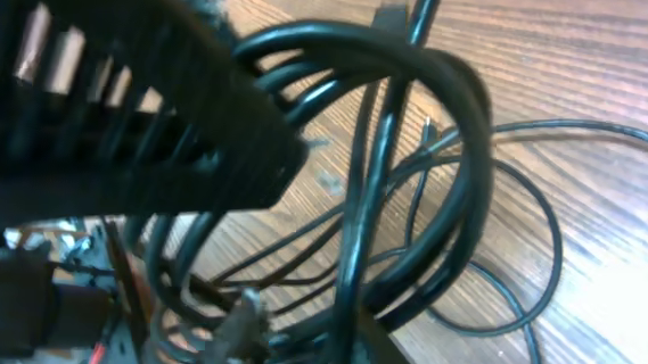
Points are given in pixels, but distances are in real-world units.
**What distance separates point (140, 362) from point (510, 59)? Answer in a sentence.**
Point (510, 59) lies at a distance from point (140, 362) of about 418mm.

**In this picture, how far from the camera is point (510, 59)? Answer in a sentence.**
The distance between the lens and point (510, 59) is 284mm.

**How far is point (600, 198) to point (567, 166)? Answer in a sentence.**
Between point (600, 198) and point (567, 166), the distance is 26mm.

